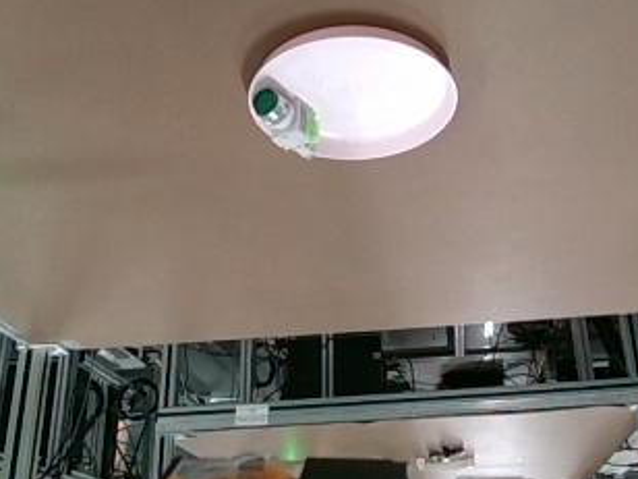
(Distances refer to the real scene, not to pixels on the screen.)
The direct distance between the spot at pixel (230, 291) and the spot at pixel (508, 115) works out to 54.0 cm.
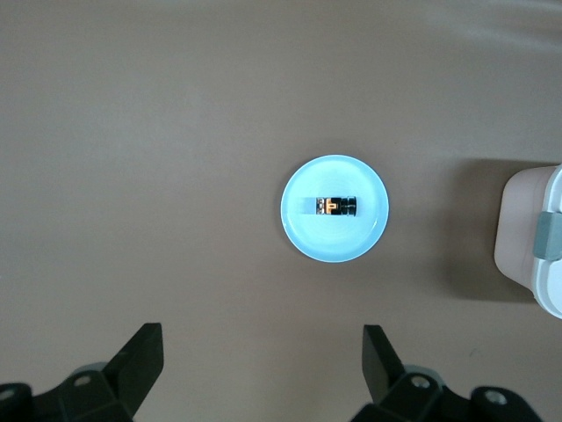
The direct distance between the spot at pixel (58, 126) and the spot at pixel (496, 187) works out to 77.8 cm.
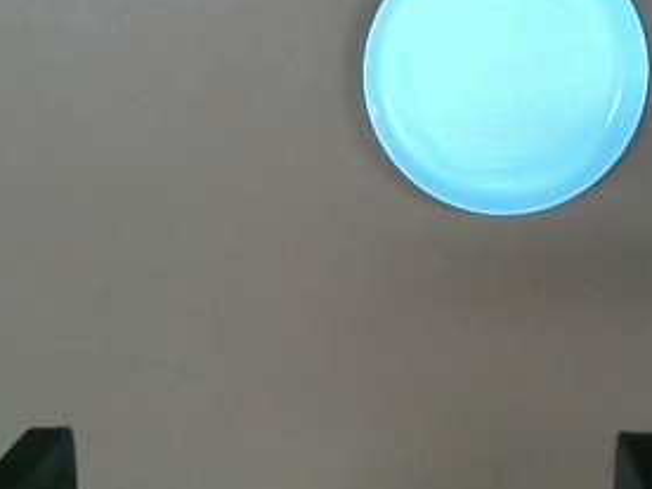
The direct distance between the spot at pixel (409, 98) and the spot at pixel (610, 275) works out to 18.7 cm.
